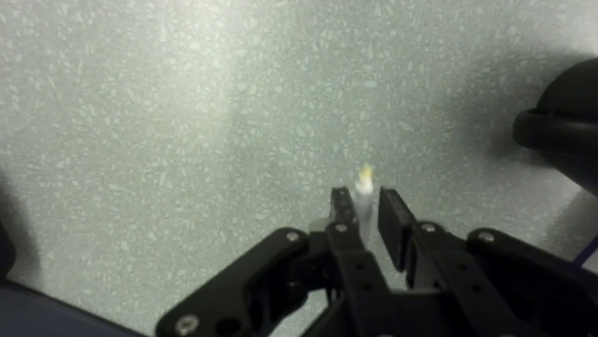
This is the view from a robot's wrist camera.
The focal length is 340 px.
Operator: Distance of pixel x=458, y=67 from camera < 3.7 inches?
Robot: No.
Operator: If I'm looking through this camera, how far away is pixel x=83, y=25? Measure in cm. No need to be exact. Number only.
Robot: 20
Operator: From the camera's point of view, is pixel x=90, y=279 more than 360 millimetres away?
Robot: No.
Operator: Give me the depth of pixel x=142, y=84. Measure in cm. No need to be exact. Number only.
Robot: 21
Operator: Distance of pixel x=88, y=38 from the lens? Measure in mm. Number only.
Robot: 203
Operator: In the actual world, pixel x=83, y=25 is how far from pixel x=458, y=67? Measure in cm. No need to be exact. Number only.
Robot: 22
